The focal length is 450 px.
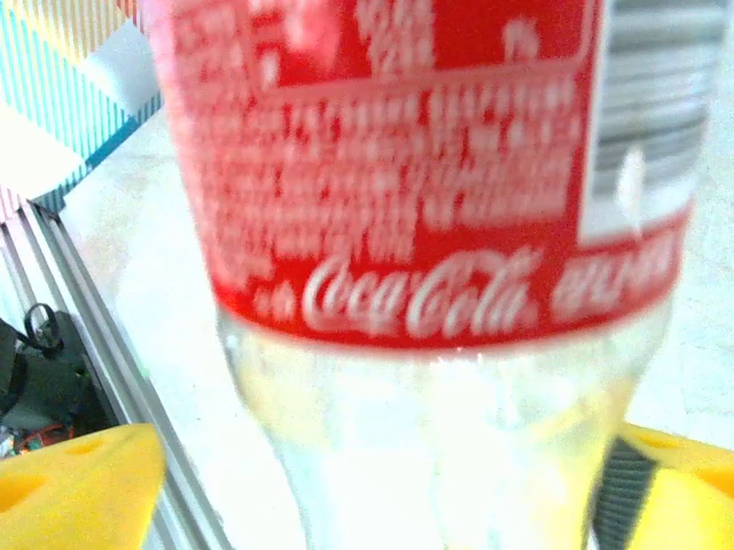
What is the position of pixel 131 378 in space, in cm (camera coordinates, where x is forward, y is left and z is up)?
(42.2, 21.7, -9.6)

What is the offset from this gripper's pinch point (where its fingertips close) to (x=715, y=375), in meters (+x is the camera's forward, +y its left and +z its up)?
(0.180, -0.215, -0.025)

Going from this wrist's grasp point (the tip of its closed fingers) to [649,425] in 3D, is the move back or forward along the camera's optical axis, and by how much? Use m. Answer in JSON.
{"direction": "forward", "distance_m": 0.181}

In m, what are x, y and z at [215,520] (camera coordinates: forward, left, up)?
(0.342, 0.112, -0.187)

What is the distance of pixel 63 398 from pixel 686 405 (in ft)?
1.61

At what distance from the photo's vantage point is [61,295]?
500 mm

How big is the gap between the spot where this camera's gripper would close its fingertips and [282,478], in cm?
27.6

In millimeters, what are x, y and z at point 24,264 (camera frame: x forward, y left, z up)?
(545, 412, 15)

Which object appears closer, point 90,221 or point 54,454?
point 54,454

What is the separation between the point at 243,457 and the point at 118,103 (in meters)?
0.50

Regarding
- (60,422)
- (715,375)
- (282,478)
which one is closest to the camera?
(715,375)

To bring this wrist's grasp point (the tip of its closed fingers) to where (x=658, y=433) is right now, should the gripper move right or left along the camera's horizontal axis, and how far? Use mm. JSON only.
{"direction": "right", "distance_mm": 52}

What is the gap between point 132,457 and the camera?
0.08 meters

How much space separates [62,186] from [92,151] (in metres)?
0.06

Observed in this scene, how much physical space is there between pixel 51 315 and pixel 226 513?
0.31 metres

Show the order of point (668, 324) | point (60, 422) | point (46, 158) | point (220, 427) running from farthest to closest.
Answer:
point (46, 158) > point (60, 422) > point (220, 427) > point (668, 324)

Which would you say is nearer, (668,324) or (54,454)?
(54,454)

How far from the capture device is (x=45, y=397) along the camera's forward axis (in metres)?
0.39

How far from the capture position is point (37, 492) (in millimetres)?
65

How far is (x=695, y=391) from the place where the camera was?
0.896 feet

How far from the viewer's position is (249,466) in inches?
13.75

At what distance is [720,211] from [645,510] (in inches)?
12.66

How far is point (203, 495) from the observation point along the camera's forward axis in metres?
0.35

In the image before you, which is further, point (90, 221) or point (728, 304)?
point (90, 221)

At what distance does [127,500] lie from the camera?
8.1 cm

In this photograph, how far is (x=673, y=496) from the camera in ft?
0.22

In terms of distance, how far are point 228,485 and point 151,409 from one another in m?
0.11
